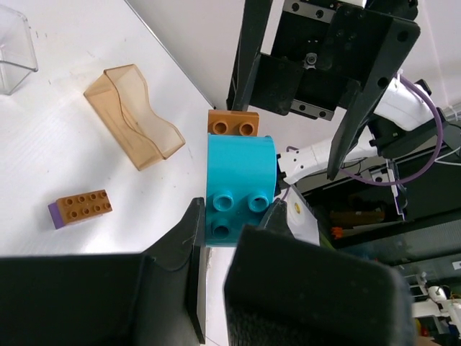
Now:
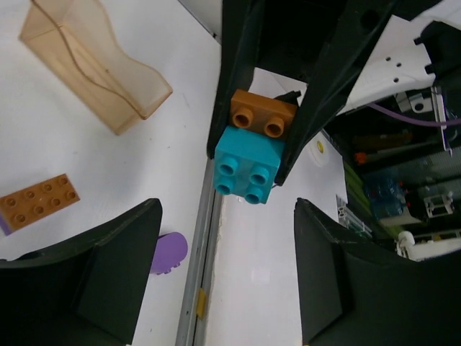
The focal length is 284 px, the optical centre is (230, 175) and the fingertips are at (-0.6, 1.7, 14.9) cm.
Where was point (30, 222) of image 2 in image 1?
[79, 219]
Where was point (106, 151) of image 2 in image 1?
[131, 180]
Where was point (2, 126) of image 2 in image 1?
[66, 150]
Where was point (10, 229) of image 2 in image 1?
[64, 221]
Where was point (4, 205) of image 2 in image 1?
[65, 203]
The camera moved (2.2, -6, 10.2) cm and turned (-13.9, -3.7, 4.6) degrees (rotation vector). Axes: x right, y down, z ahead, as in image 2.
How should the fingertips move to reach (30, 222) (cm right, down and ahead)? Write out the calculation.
Same point in image 1: (79, 219)
Lens distortion: small
Corrected for the turn = (79, 219) rotated by (13.9, 3.7, -4.6) degrees = (105, 160)
Disparity in x = 105 − 30 = 75 px
Pixels from centre = 105 − 230 = -125 px
Depth = (focal length × move right − pixels from centre × move ahead) ÷ disparity = (284 × 2.2 − (-125) × 10.2) ÷ 75 = (624.8 − (-1275)) ÷ 75 = 1899.8 ÷ 75 = 25.3 cm
Right of the camera ≈ -18.1 cm
Down from the camera ≈ 4.2 cm
Offset = (right, down, depth) − fingertips = (-18.1, 4.2, 25.3) − (-0.6, 1.7, 14.9) = (-17.5, 2.5, 10.4) cm
Between the fingers? no
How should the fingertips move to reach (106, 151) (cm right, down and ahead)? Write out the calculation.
Same point in image 1: (131, 180)
Lens distortion: small
Corrected for the turn = (131, 180) rotated by (13.9, 3.7, -4.6) degrees = (147, 118)
Disparity in x = 147 − 106 = 41 px
Pixels from centre = 147 − 230 = -83 px
Depth = (focal length × move right − pixels from centre × move ahead) ÷ disparity = (284 × 2.2 − (-83) × 10.2) ÷ 41 = (624.8 − (-846.6)) ÷ 41 = 1471.4 ÷ 41 = 35.9 cm
Right of the camera = (x − centre x) × depth ÷ focal length = (106 − 230) × 35.9 ÷ 284 = -15.7 cm
Down from the camera = (y − centre y) × depth ÷ focal length = (151 − 175) × 35.9 ÷ 284 = -3.0 cm
Offset = (right, down, depth) − fingertips = (-15.7, -3.0, 35.9) − (-0.6, 1.7, 14.9) = (-15.1, -4.7, 21.0) cm
Between the fingers? no
